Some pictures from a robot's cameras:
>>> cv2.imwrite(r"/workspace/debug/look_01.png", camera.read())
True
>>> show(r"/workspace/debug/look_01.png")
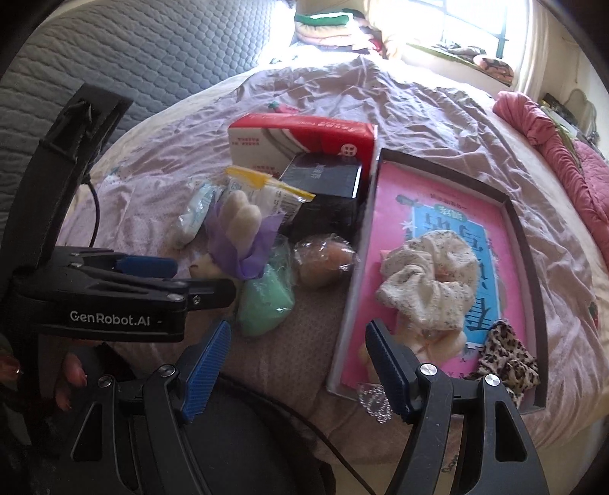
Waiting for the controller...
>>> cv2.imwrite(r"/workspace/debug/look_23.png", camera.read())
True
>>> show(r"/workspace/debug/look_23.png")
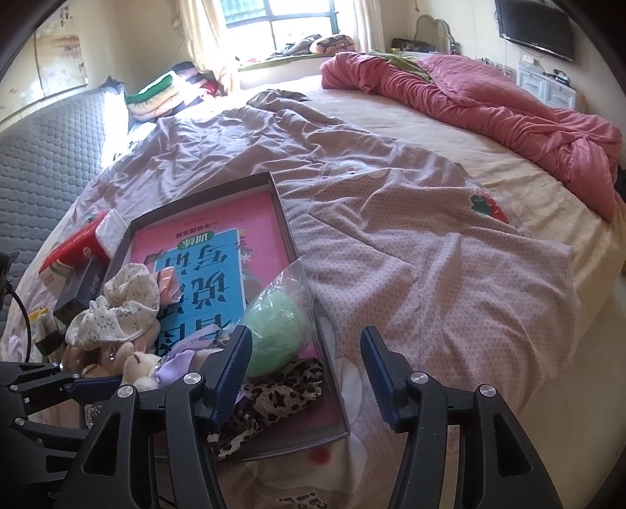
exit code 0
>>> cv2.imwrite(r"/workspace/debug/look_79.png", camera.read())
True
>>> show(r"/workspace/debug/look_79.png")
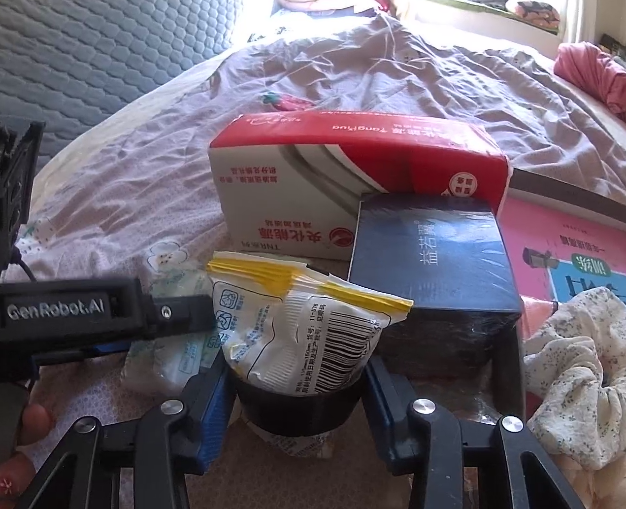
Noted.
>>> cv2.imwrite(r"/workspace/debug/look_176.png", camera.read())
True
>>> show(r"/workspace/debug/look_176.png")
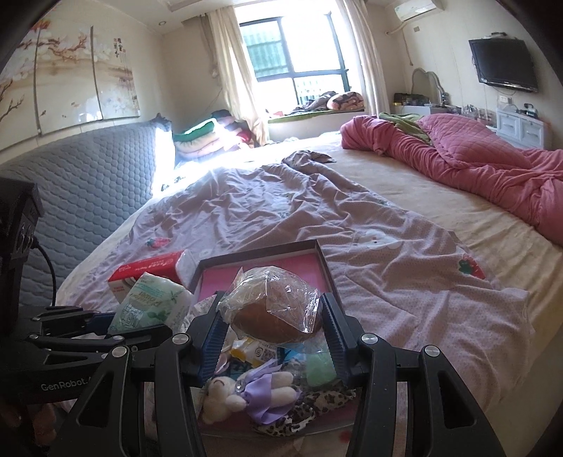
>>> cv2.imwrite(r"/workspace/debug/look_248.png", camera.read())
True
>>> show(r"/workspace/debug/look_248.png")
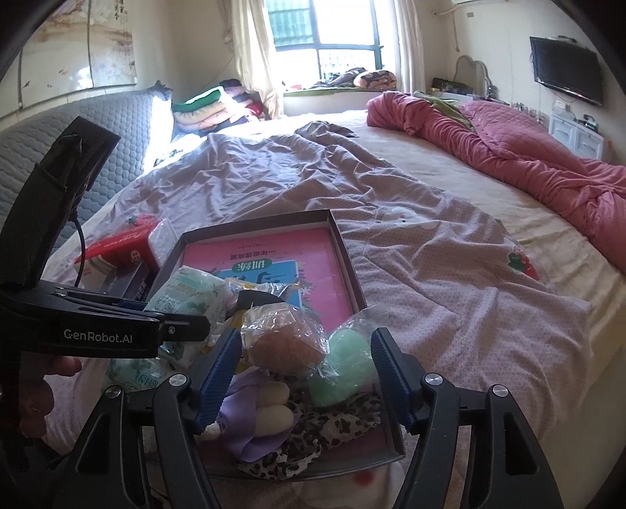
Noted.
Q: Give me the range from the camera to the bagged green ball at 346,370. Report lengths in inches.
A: It's about 5.7in away.
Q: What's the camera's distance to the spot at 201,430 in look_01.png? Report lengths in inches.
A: I'd say 4.6in.
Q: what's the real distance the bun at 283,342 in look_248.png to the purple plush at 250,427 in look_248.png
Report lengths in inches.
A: Looks like 2.2in.
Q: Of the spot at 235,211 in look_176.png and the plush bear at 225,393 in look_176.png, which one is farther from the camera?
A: The spot at 235,211 in look_176.png, by depth.
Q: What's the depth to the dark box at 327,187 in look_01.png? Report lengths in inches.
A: Roughly 7.8in.
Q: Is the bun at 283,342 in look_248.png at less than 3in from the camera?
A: No
